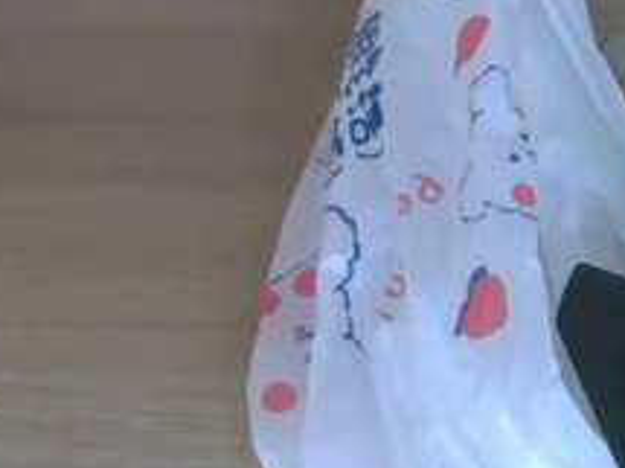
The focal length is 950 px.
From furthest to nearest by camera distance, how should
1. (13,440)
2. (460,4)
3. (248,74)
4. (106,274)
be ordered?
(248,74)
(106,274)
(460,4)
(13,440)

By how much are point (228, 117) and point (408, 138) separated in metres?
0.190

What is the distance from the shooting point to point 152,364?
48.2 centimetres

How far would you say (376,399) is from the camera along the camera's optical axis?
0.421m

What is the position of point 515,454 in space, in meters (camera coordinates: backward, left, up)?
(-0.371, -0.071, -0.081)

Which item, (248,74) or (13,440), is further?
(248,74)

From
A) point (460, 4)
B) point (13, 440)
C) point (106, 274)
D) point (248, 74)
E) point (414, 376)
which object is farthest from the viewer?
point (248, 74)

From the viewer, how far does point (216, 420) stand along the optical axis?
0.468m

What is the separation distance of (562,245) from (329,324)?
10.2 cm

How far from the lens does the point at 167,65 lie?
2.068ft

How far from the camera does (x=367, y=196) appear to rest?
454 mm

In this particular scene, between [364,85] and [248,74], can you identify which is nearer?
[364,85]

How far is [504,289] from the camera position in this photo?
15.13 inches

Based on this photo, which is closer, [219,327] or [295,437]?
[295,437]

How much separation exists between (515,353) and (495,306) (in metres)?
0.020

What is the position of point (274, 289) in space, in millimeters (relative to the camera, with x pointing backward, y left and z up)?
(-491, 21, -28)

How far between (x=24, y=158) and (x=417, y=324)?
0.273 meters

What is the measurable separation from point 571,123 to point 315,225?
0.126 meters

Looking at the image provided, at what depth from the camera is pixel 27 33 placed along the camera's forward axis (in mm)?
629

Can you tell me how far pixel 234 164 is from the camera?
58.4 centimetres

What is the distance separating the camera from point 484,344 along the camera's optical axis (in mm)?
379

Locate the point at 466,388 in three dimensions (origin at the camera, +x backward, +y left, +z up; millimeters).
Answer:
(-377, -54, -58)

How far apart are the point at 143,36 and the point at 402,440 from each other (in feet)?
1.158
